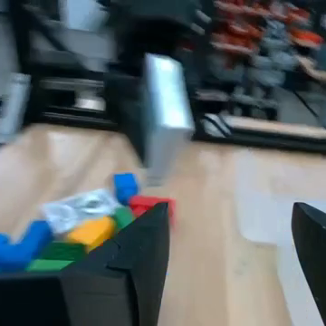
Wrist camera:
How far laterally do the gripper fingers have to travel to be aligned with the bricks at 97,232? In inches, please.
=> left by 5.7 inches
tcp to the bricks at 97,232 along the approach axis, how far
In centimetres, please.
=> 20.8 centimetres
